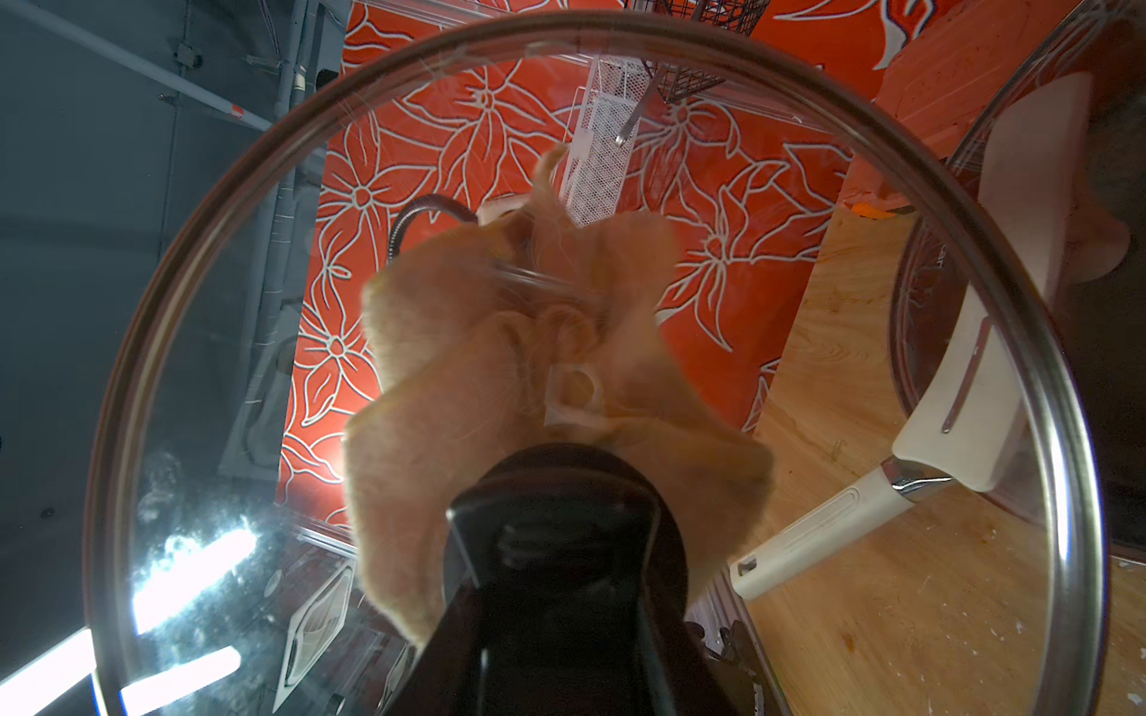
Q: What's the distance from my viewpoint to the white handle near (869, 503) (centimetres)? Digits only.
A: 29.6
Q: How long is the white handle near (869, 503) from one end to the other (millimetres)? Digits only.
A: 163
